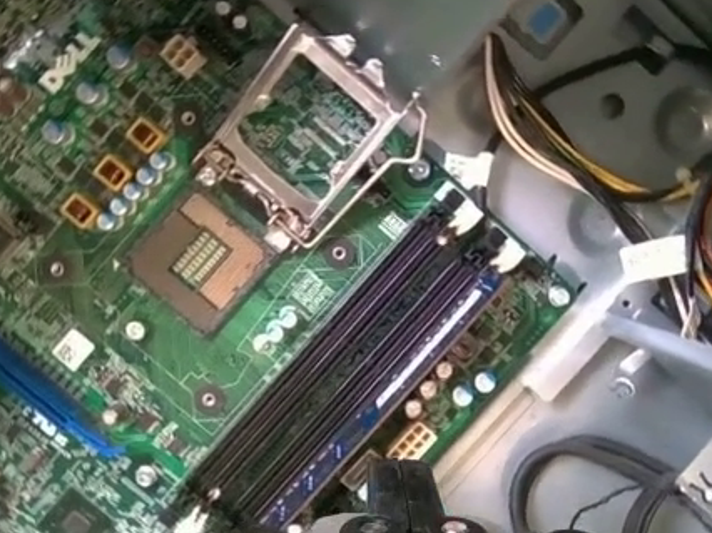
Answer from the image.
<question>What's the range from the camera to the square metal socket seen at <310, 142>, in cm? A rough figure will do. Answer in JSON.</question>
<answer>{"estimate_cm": 25}</answer>
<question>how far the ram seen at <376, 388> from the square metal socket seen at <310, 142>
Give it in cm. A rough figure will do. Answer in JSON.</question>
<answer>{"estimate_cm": 9}</answer>
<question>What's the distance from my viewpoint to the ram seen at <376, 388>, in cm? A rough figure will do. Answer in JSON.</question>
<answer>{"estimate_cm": 24}</answer>
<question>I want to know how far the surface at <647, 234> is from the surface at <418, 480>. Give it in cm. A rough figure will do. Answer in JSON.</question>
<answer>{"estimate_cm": 15}</answer>
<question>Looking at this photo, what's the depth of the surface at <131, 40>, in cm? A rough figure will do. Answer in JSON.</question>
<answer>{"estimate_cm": 24}</answer>
